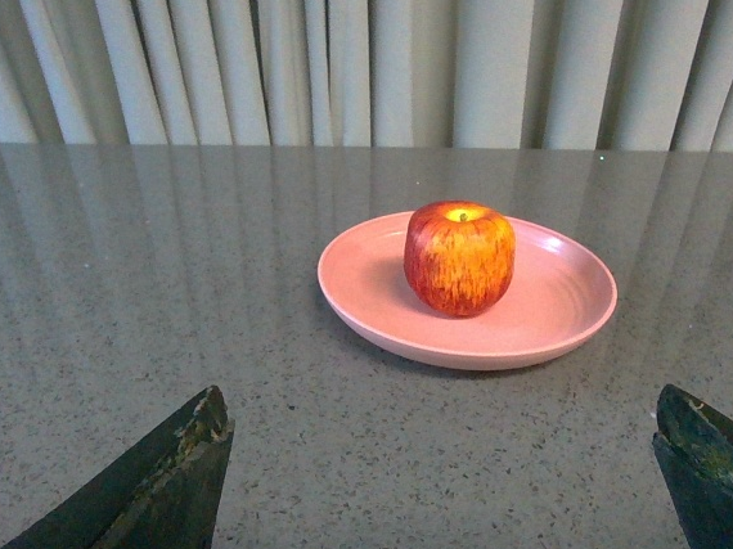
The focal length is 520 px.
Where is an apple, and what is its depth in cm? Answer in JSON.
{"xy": [459, 257], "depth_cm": 29.7}
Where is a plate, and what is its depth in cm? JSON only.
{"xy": [556, 302], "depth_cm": 34.8}
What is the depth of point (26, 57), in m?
0.668
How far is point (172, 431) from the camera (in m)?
0.081
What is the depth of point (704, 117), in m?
0.697
